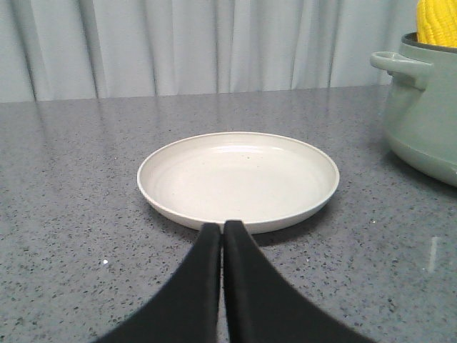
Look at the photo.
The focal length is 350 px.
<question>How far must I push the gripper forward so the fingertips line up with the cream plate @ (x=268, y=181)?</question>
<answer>Something like 23.4 cm.</answer>
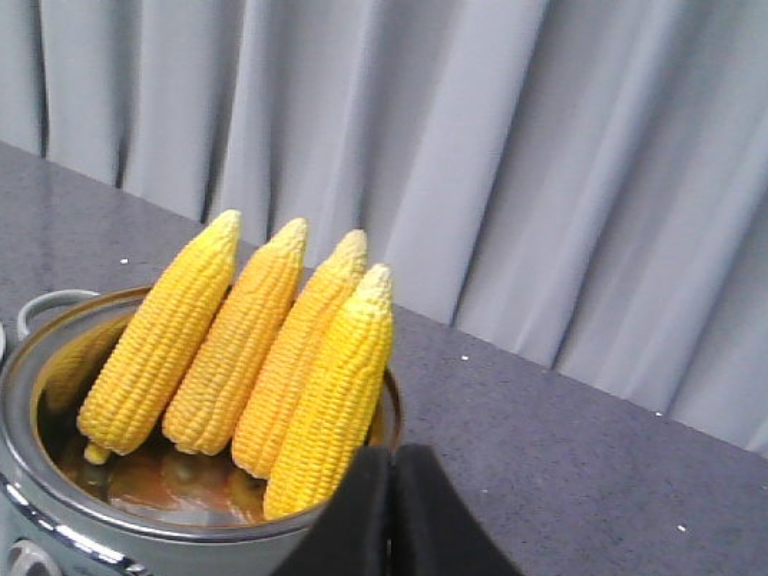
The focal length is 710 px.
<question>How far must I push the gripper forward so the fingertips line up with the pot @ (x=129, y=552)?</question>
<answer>Something like 17.9 cm.</answer>
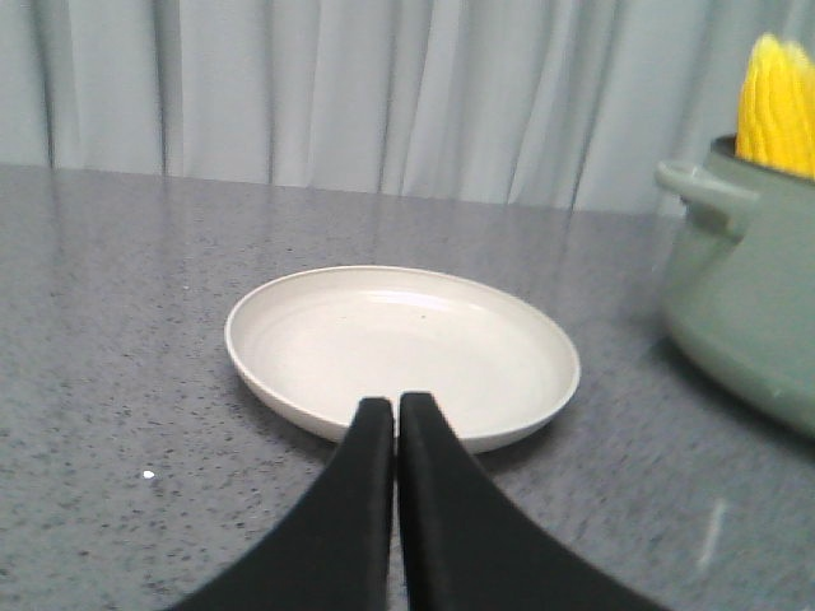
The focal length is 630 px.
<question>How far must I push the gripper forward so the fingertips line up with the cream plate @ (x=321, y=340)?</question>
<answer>Something like 24.1 cm.</answer>
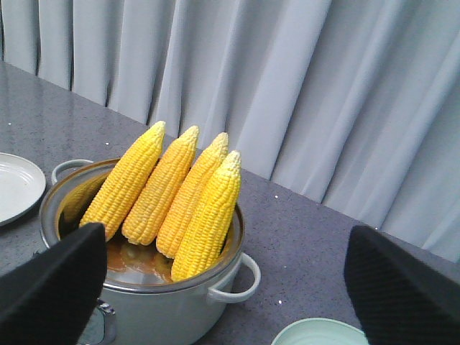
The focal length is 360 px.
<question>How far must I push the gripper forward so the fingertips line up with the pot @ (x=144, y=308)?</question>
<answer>Something like 16.9 cm.</answer>
